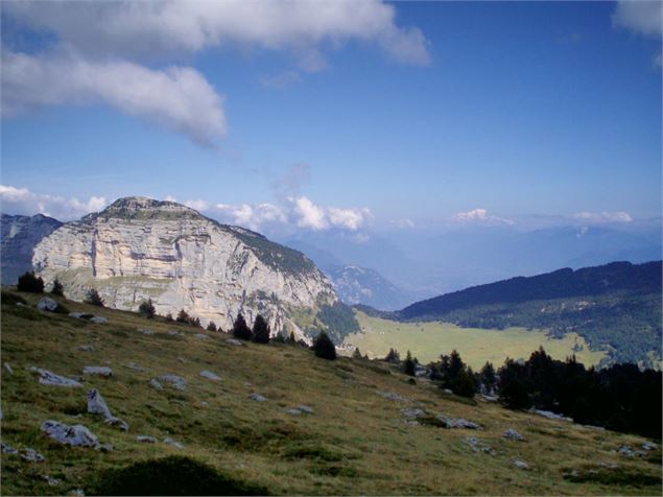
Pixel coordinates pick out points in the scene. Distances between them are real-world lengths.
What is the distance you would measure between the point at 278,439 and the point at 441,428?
2787 cm

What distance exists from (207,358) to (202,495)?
153 ft

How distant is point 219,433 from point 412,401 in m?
45.7

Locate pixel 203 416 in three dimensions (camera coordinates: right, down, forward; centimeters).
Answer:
(-953, 1243, 3328)

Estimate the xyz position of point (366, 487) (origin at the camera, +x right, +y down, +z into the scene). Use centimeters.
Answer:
(190, 1275, 2397)

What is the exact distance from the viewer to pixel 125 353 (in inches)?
1994

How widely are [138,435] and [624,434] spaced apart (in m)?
81.5

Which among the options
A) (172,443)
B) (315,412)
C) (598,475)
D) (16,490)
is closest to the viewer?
(16,490)

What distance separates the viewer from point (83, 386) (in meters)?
31.1

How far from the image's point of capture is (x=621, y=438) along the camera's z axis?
68.4 meters

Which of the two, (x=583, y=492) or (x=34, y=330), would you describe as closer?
(x=583, y=492)

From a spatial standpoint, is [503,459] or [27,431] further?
[503,459]

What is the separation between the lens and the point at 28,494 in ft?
51.3

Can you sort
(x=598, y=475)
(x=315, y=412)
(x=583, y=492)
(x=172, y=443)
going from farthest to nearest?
(x=315, y=412) → (x=598, y=475) → (x=583, y=492) → (x=172, y=443)

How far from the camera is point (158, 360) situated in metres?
52.3

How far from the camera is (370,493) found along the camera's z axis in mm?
22766

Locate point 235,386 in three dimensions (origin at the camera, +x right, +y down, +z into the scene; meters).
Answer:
(-10.68, 15.38, 49.88)

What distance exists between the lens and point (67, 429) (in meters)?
21.6

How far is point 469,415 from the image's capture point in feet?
222

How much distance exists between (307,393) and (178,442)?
31274 mm

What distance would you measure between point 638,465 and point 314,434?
33987mm

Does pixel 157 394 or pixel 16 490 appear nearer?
pixel 16 490

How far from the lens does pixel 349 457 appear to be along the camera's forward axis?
1179 inches
